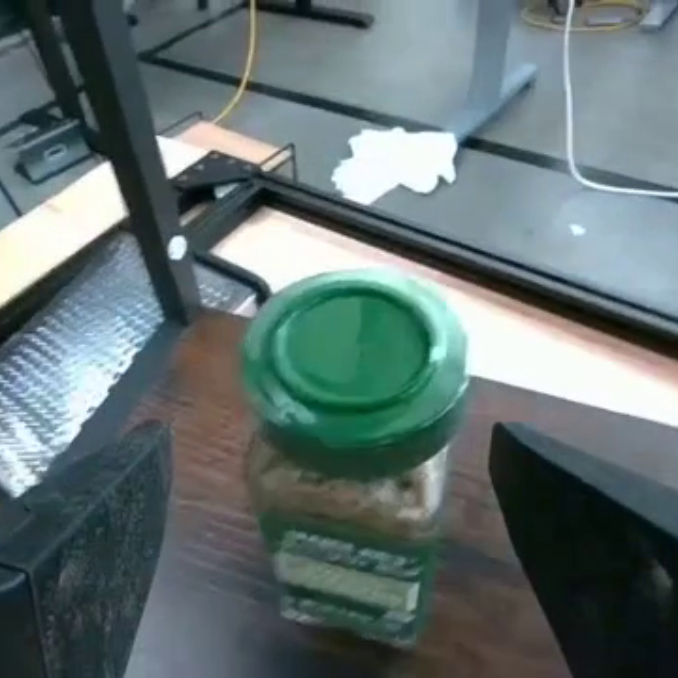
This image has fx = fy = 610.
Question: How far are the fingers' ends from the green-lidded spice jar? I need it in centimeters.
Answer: 0.3

